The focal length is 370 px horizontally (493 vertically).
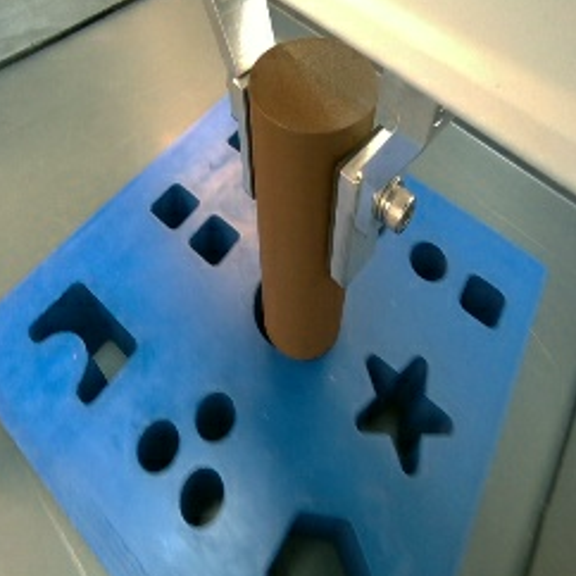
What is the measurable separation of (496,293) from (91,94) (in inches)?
14.25

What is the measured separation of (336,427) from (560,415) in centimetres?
16.0

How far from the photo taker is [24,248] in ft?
0.88

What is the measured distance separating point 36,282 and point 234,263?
4.14 inches

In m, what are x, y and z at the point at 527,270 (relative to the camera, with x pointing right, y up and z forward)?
(0.139, 0.008, 0.214)

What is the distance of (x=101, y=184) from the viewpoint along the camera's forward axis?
29.7 cm

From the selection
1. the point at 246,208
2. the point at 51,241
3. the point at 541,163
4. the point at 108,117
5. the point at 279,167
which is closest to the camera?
the point at 541,163

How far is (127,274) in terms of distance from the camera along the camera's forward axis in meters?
0.20

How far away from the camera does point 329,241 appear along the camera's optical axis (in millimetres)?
131

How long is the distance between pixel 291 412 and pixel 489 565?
0.12m

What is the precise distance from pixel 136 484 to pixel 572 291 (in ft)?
1.00

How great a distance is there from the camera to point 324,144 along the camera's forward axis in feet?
0.34

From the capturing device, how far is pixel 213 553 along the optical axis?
0.477 ft

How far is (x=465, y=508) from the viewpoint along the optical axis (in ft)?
0.51

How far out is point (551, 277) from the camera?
27.7 cm

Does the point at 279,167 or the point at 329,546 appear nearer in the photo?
the point at 279,167

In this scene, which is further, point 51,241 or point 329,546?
point 51,241

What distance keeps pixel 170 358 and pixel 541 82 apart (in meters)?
0.16

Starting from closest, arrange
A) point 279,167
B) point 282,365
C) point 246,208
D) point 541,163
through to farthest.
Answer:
point 541,163
point 279,167
point 282,365
point 246,208

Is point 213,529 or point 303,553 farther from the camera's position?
point 303,553

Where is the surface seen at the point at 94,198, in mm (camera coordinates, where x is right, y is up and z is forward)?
(-153, 53, 291)

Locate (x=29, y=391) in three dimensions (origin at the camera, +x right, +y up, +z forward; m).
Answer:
(-0.120, -0.036, 0.170)

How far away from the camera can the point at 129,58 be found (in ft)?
1.23
